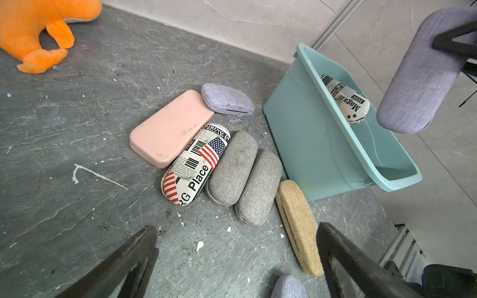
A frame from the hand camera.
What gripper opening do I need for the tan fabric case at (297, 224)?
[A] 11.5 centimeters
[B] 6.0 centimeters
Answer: [B] 6.0 centimeters
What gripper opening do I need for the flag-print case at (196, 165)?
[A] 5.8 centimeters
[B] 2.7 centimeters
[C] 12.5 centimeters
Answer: [A] 5.8 centimeters
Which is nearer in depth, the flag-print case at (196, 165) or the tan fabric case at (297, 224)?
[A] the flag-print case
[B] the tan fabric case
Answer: [A] the flag-print case
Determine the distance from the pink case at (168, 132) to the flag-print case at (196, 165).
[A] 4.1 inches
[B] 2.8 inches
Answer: [B] 2.8 inches
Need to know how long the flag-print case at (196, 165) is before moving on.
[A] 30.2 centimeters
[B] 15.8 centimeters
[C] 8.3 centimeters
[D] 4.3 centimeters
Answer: [B] 15.8 centimeters
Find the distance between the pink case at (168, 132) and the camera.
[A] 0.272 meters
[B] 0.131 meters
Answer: [A] 0.272 meters
